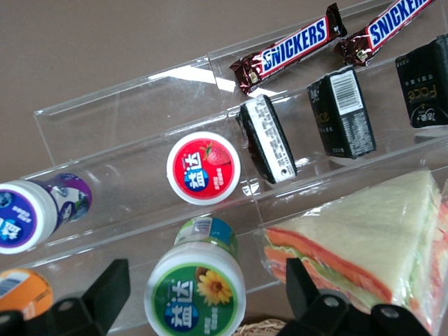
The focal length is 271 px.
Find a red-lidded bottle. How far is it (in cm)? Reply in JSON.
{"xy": [205, 168], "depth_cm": 19.9}
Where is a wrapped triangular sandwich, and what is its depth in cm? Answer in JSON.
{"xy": [364, 235], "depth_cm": 15.7}
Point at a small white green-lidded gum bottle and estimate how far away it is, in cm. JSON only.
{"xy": [195, 288], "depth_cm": 14.2}
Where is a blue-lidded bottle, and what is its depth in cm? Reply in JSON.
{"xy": [28, 213], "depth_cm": 20.0}
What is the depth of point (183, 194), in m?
0.201
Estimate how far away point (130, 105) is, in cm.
35.8
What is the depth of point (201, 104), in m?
0.358
